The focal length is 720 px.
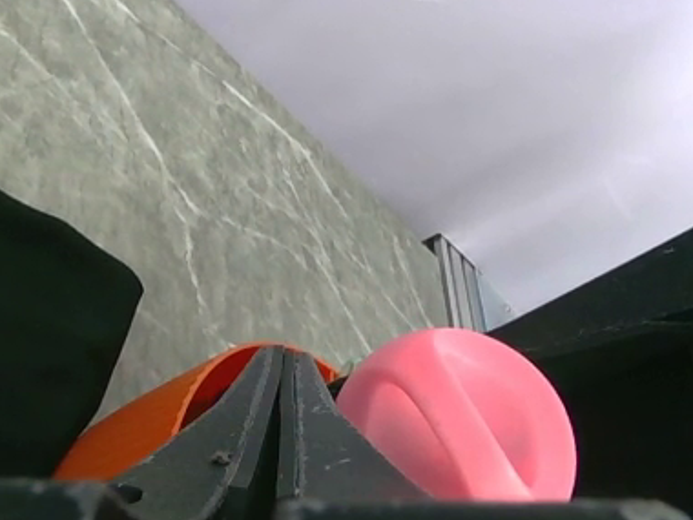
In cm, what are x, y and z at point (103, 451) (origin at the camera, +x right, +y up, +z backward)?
(-7.9, -6.2, -22.6)

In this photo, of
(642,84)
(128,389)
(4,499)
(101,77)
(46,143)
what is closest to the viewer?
(4,499)

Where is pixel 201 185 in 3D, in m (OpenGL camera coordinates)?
(-0.091, 0.047, -0.445)

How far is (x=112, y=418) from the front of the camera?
0.242 meters

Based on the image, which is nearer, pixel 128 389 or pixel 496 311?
pixel 128 389

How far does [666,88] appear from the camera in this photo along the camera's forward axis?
64.1cm

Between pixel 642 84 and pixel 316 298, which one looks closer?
pixel 316 298

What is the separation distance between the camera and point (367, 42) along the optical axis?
584 mm

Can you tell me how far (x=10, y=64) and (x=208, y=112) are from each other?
157mm

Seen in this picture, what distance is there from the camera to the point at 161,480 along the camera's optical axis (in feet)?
0.255

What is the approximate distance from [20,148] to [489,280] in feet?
1.955

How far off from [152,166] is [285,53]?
0.217 m

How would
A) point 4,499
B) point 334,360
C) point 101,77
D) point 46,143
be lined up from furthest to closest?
point 334,360 → point 101,77 → point 46,143 → point 4,499

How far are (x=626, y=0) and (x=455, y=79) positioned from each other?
144 millimetres

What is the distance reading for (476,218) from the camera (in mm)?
751

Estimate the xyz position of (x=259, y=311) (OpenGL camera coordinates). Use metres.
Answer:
(-0.054, -0.032, -0.438)

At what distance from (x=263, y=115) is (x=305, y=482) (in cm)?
50.1

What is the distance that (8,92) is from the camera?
34.2cm

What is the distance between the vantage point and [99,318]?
11.17 inches

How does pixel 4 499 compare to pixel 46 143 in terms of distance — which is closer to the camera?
pixel 4 499

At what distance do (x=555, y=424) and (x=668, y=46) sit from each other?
57.6 cm

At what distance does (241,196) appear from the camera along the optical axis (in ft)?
1.570

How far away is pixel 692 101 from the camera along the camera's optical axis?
65.4 cm
